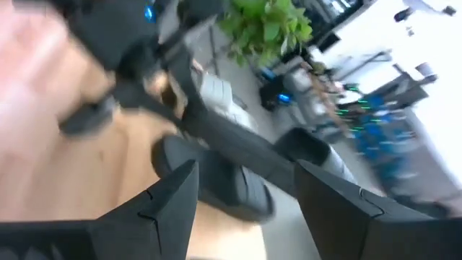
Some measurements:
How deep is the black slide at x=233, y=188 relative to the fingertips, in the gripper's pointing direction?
around 23.7cm

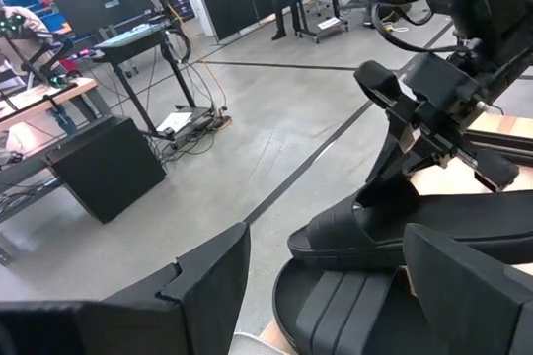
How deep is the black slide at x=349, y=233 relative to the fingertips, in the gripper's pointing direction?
around 20.0cm

